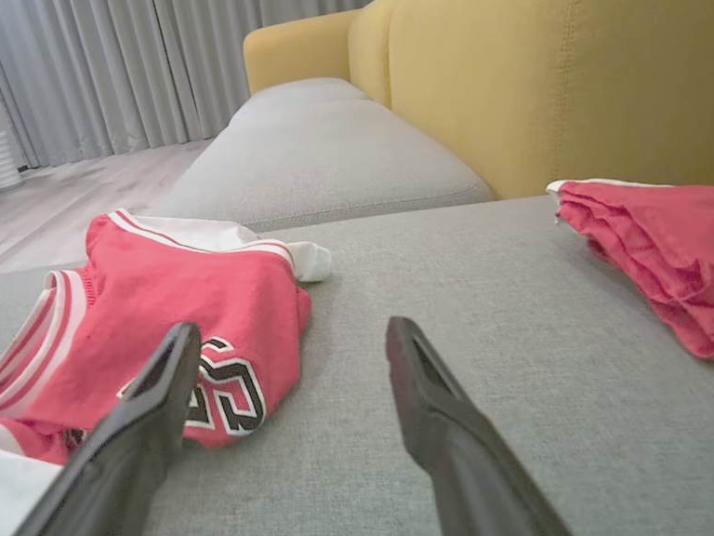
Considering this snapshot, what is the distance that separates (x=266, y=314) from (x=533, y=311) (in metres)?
0.166

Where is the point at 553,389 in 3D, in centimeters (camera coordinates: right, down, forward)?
(9.7, 6.1, 24.2)

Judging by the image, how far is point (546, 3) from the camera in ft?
1.952

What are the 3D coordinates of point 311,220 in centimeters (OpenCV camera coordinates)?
(-6.7, -6.9, 67.3)

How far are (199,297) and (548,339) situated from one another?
0.198 metres

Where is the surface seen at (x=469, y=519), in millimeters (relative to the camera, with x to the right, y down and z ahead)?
(17, 37, 68)

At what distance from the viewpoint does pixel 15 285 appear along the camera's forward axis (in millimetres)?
423

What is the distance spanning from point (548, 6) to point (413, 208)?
0.282 metres

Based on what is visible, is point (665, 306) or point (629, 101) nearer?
point (665, 306)

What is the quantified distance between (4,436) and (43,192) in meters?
3.111

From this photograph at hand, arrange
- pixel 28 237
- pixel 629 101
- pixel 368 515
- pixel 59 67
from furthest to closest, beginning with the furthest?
pixel 59 67
pixel 28 237
pixel 629 101
pixel 368 515

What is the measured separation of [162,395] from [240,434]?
141 mm

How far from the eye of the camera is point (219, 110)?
361.0cm

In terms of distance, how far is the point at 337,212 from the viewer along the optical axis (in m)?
0.669

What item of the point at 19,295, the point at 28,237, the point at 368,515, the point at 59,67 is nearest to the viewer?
the point at 368,515

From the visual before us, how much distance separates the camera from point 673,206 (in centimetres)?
32.2

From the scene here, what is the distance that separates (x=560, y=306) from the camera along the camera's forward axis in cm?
30.3

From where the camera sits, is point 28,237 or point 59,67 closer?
point 28,237

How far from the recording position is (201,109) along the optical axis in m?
3.585

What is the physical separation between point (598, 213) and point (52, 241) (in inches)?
80.48

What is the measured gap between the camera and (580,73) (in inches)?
23.22

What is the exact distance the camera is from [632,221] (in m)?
0.308

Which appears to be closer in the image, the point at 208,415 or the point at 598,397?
the point at 208,415
